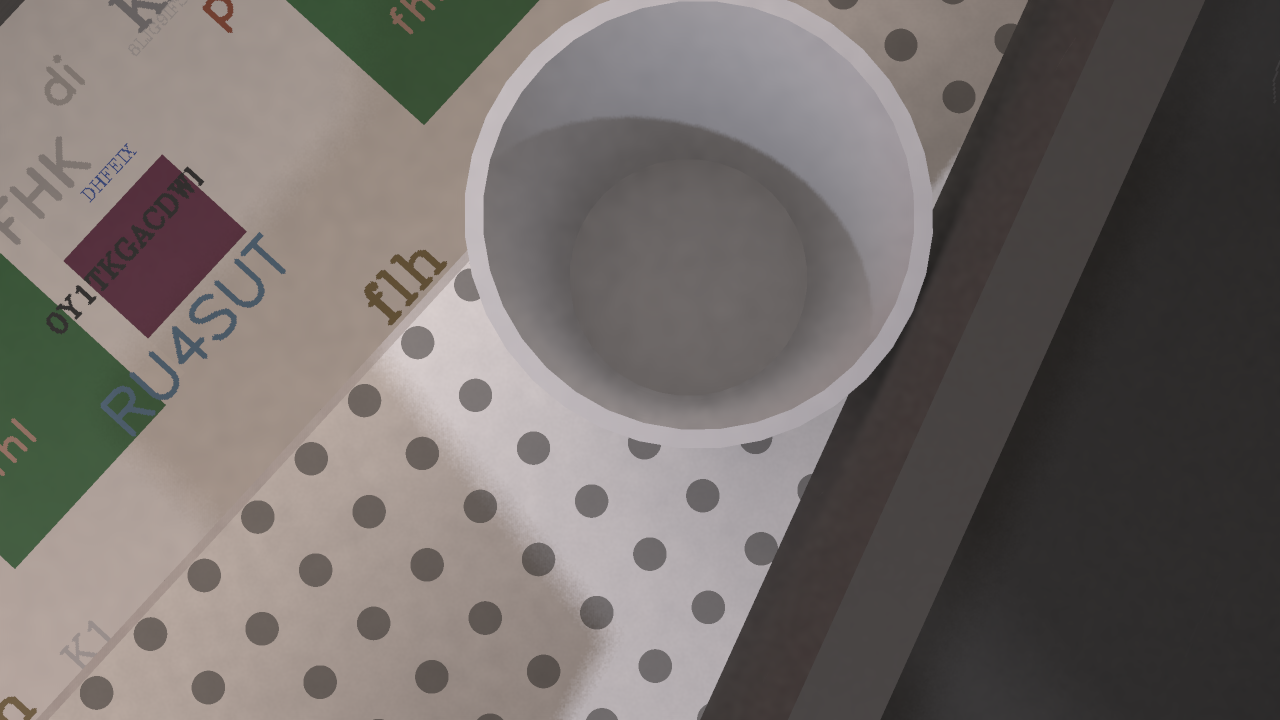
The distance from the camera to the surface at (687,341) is 54.7 cm.
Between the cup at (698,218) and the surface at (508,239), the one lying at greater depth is the cup at (698,218).
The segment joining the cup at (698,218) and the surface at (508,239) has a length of 8.3 cm.
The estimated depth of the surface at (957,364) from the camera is 33.1 cm.
